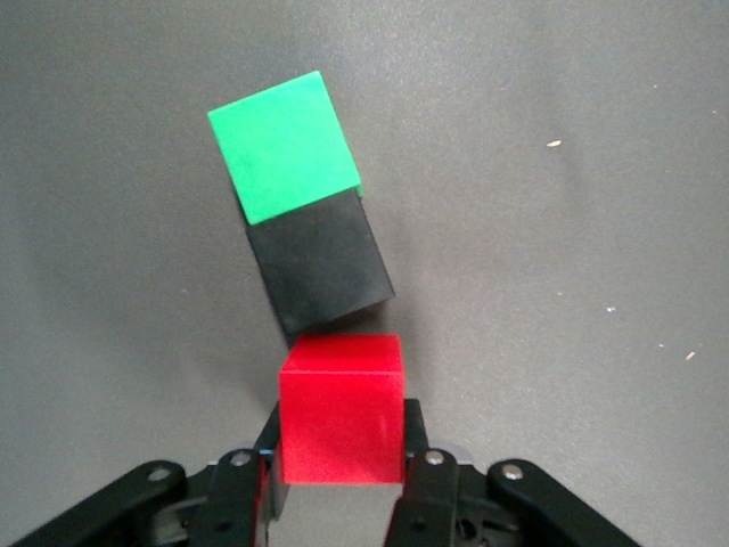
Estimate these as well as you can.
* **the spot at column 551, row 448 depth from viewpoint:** 17.5 cm
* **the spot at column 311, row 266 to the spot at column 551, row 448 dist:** 12.3 cm
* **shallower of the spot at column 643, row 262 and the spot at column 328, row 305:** the spot at column 328, row 305
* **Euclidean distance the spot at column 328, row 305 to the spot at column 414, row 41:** 10.4 cm
